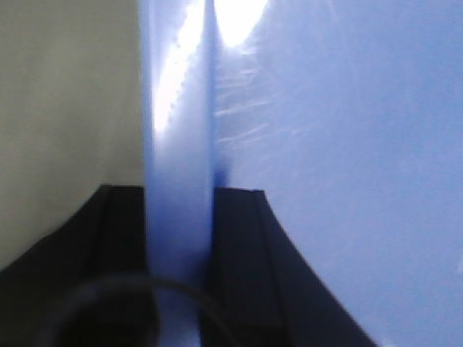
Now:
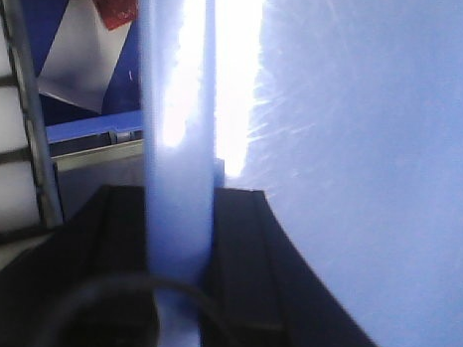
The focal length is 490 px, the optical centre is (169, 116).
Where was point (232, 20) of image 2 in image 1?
[228, 20]
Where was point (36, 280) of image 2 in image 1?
on the gripper
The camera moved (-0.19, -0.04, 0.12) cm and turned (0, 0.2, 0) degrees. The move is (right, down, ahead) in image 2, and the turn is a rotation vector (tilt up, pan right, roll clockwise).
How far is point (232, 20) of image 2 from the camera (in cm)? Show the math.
Same point in image 1: (228, 20)
Lens distortion: small
Corrected for the turn = (228, 20) rotated by (0, -0.2, 0) degrees = (226, 20)
Disparity in x = 226 − 232 = -6 px, too small to triangulate
Depth by eye ≈ 15.9 cm
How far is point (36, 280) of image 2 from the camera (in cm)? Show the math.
Same point in image 1: it moves with the camera, so can't triangulate
Depth by eye ≈ 7.3 cm
